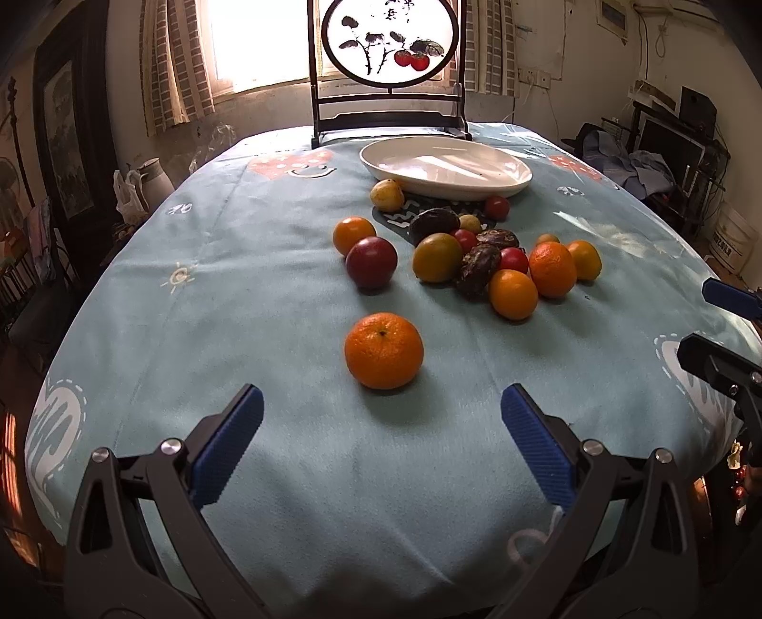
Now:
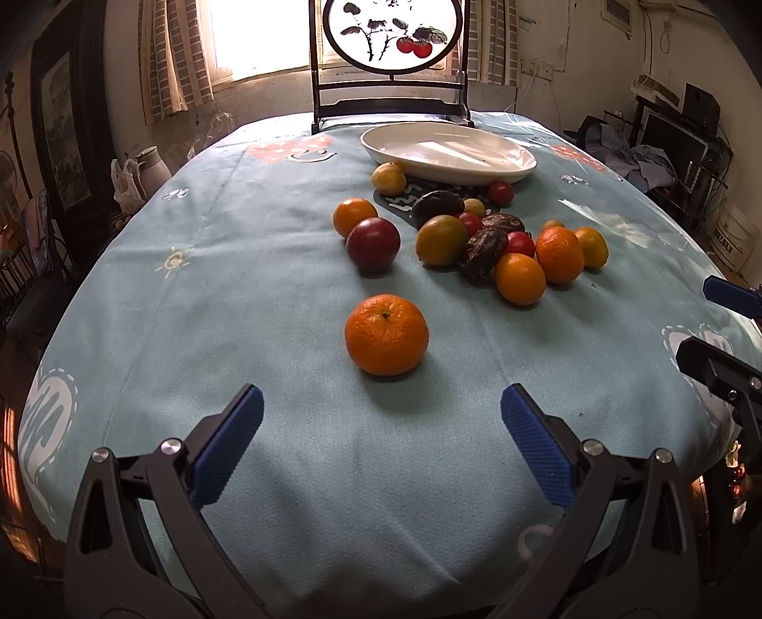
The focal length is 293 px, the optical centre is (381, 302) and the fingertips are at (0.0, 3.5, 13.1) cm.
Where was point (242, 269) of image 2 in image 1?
[246, 285]
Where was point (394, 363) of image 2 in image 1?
[391, 377]
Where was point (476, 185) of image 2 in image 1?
[473, 200]
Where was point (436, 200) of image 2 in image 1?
[433, 218]
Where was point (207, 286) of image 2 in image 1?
[213, 302]
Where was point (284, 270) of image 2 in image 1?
[286, 287]
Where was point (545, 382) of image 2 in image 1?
[536, 394]
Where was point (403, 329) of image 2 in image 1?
[399, 346]
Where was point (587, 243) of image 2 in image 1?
[580, 256]
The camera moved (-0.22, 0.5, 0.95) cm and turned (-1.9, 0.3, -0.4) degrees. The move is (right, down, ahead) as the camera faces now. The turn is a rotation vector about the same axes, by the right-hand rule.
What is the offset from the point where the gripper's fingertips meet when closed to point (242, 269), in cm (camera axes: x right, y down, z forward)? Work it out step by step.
Same point in image 1: (246, 285)
Lens distortion: small
Corrected for the turn = (246, 285) rotated by (1.9, -0.3, 0.4) degrees = (244, 274)
Disparity in y = 274 - 269 = 5 px, too small to triangulate
Estimated depth: about 22.3 cm
Right of the camera: about -11.5 cm
Down from the camera: about -2.7 cm
From the fingertips = (right, down, depth) - fingertips = (-11.5, -2.7, 22.3) - (0.0, 3.5, 13.1) = (-11.5, -6.2, 9.2) cm
Between the fingers? no
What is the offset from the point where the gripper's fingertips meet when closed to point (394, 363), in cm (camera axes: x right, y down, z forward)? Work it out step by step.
Same point in image 1: (391, 377)
Lens distortion: small
Corrected for the turn = (391, 377) rotated by (1.9, -0.3, 0.4) degrees = (389, 367)
Disparity in x = 389 - 394 = -5 px, too small to triangulate
Estimated depth: about 14.3 cm
Right of the camera = (x - centre x) * depth / focal length = (394 - 381) * 14.3 / 293 = 0.6 cm
Down from the camera = (y - centre y) * depth / focal length = (363 - 302) * 14.3 / 293 = 3.0 cm
From the fingertips = (right, down, depth) - fingertips = (0.6, 3.0, 14.3) - (0.0, 3.5, 13.1) = (0.6, -0.5, 1.2) cm
Between the fingers? maybe
